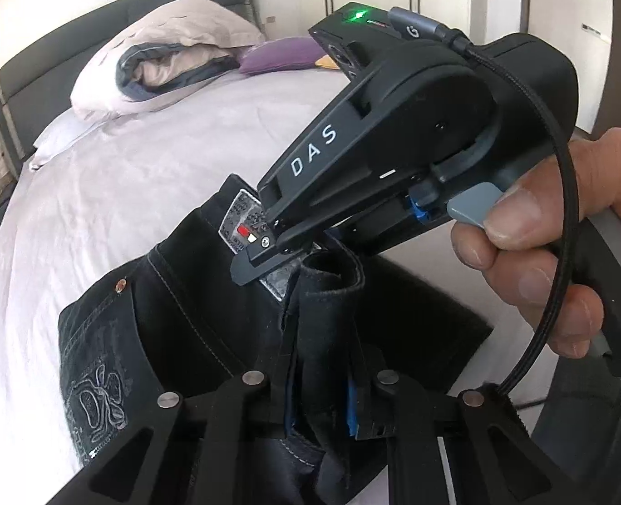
- the surface at (556, 193) range from camera: 5.6 cm
- depth reading for the surface at (160, 80): 67.9 cm
- the surface at (289, 32) depth: 178.0 cm
- nearest to cam (the surface at (483, 210)|the surface at (136, 145)): The surface at (483, 210)
- the surface at (186, 420) depth: 6.2 cm
- the surface at (547, 193) distance from lens: 5.9 cm
- Euclidean the surface at (136, 145)–the surface at (483, 210): 65.7 cm
